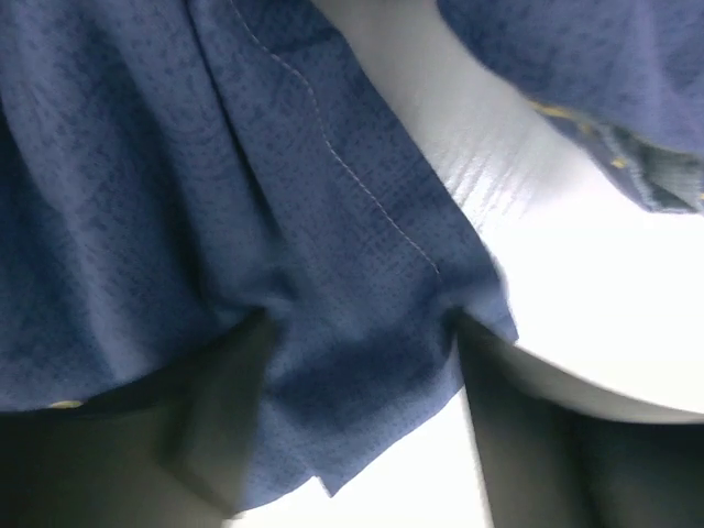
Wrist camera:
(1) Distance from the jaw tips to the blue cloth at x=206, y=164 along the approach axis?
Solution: Approximately 0.015 m.
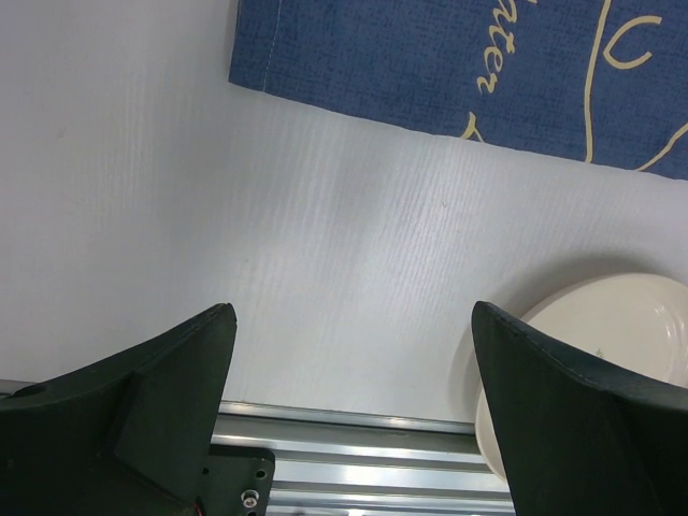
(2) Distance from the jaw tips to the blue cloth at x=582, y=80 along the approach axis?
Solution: Approximately 0.165 m.
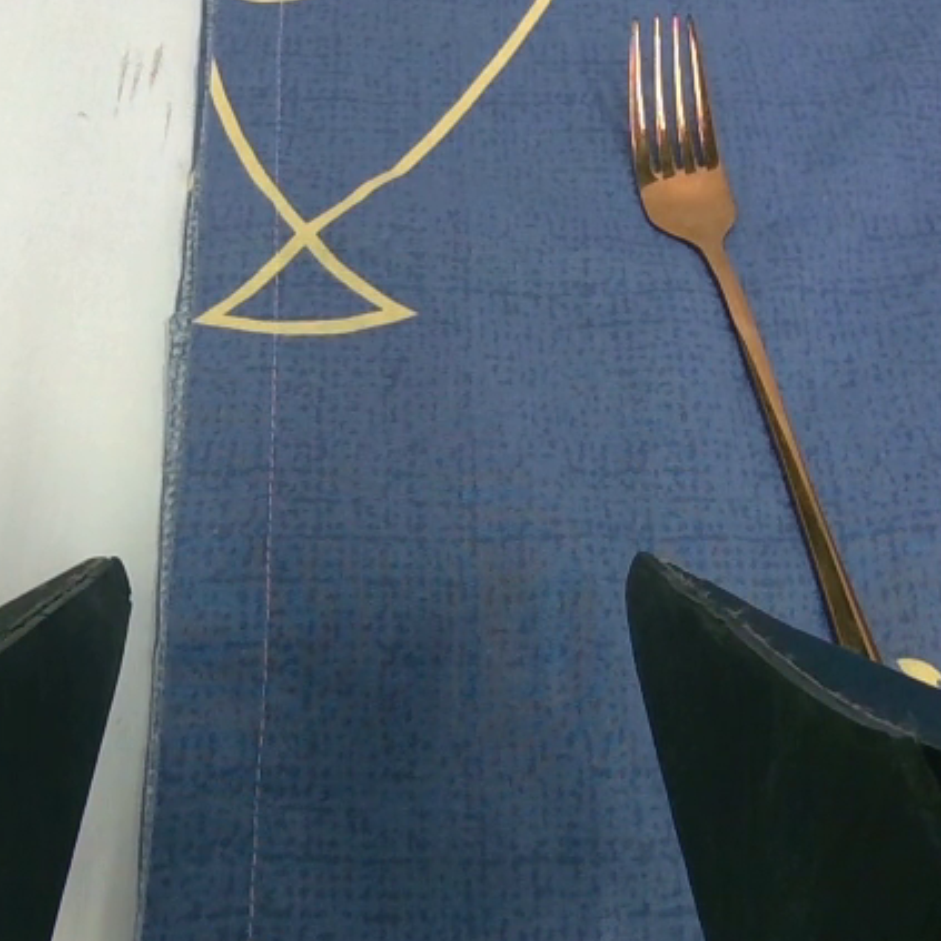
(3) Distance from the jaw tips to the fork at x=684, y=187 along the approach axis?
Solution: Approximately 0.116 m.
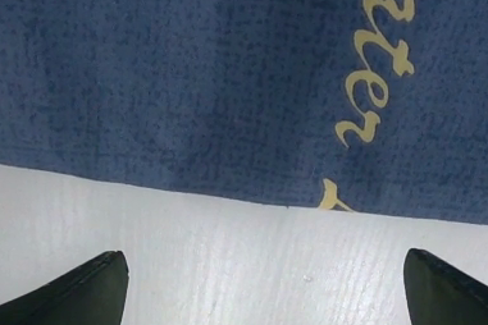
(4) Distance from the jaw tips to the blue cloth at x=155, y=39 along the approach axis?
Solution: Approximately 0.045 m.
